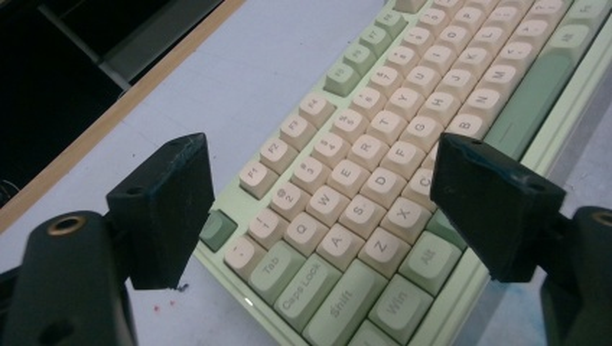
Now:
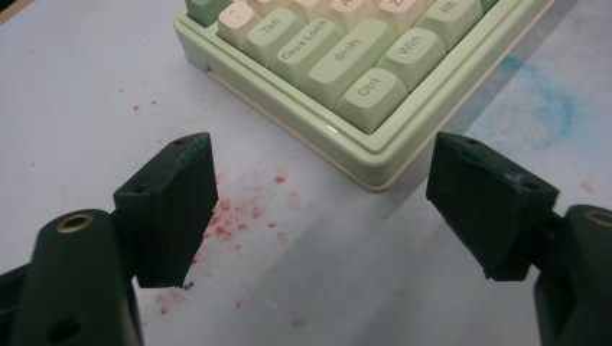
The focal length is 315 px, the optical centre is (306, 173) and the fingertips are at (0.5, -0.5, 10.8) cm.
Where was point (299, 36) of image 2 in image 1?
[297, 280]
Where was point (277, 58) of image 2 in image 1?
[279, 307]
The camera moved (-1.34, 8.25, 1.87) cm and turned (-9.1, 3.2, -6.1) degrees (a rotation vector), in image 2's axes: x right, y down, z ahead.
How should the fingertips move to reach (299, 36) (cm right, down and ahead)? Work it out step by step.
In image 1: (297, 280)
Lens distortion: small
Without the rotation = (297, 280) rotated by (9.1, -3.2, 6.1) degrees = (272, 225)
Parallax in y = 225 - 36 = 189 px
Pixels from centre = 225 - 173 = 52 px
Depth = (focal length * move down - pixels from centre * move ahead) / parallax = (315 * 8.25 - 52 * 1.87) / 189 = (2598.75 - 97.24) / 189 = 2501.51 / 189 = 13.2 cm
Right of the camera = (x - centre x) * depth / focal length = (299 - 306) * 13.2 / 315 = -0.3 cm
Down from the camera = (y - centre y) * depth / focal length = (36 - 173) * 13.2 / 315 = -5.7 cm
Offset = (right, down, depth) - fingertips = (-0.3, -5.7, 13.2) - (0.5, -0.5, 10.8) = (-0.8, -5.2, 2.4) cm
Between the fingers? no
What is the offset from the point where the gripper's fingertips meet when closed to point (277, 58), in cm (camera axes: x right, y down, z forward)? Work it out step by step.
In image 1: (279, 307)
Lens distortion: small
Without the rotation = (279, 307) rotated by (9.1, -3.2, 6.1) degrees = (252, 248)
Parallax in y = 248 - 58 = 190 px
Pixels from centre = 248 - 173 = 75 px
Depth = (focal length * move down - pixels from centre * move ahead) / parallax = (315 * 8.25 - 75 * 1.87) / 190 = (2598.75 - 140.25) / 190 = 2458.5 / 190 = 12.9 cm
Right of the camera = (x - centre x) * depth / focal length = (277 - 306) * 12.9 / 315 = -1.2 cm
Down from the camera = (y - centre y) * depth / focal length = (58 - 173) * 12.9 / 315 = -4.7 cm
Offset = (right, down, depth) - fingertips = (-1.2, -4.7, 12.9) - (0.5, -0.5, 10.8) = (-1.7, -4.2, 2.1) cm
Between the fingers? no
